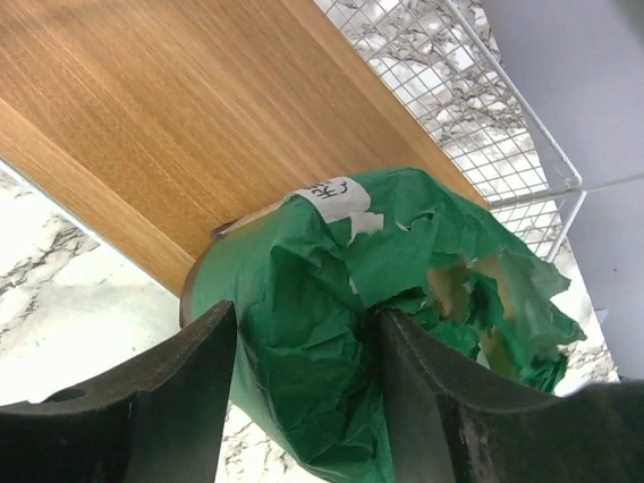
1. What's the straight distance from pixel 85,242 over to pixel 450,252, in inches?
My estimate is 7.0 inches.
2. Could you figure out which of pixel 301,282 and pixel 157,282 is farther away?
Probably pixel 157,282.
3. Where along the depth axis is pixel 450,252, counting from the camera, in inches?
That's 5.7 inches.
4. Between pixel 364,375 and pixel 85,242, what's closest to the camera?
That's pixel 364,375.
